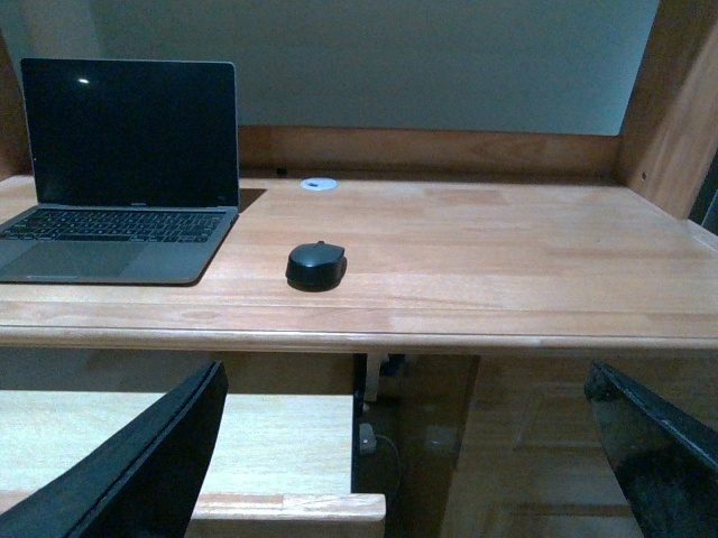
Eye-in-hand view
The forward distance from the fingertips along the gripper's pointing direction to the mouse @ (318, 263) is 31.6 centimeters.
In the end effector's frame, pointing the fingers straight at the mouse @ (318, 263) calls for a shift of 5.1 centimeters to the left and 14.5 centimeters down.
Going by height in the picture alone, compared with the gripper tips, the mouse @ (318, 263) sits higher.
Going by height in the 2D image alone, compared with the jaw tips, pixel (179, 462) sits lower.
